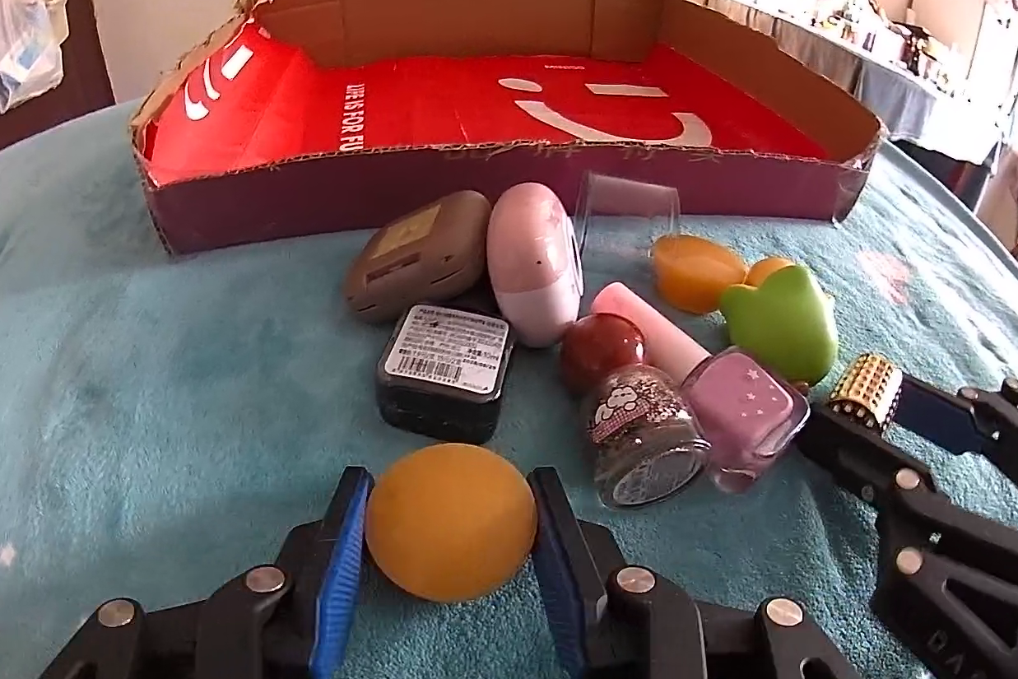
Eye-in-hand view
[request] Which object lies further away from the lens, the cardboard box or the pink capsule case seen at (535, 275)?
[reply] cardboard box
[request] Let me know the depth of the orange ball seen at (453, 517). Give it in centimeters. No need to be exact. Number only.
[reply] 10
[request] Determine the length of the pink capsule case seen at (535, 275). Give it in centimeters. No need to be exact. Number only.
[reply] 5
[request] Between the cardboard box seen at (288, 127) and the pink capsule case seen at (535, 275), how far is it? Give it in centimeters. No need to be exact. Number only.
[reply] 20
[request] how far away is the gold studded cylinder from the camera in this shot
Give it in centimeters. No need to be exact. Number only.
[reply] 12
